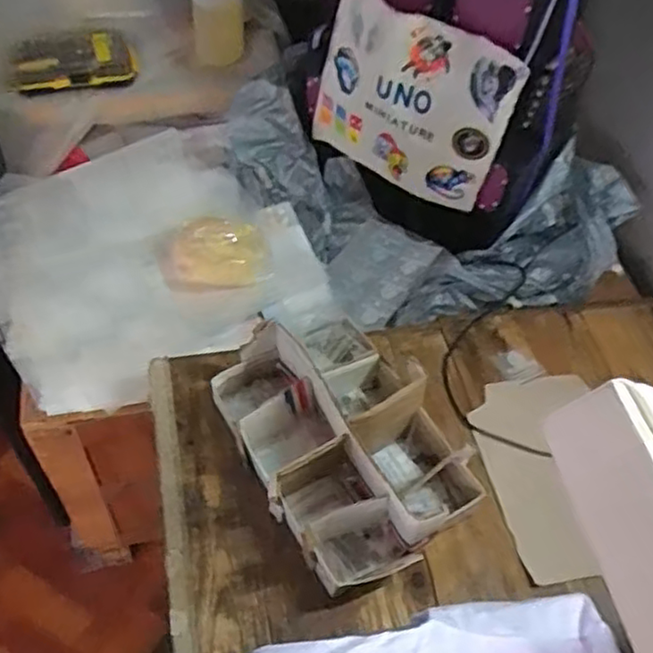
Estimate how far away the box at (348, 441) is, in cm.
79.5
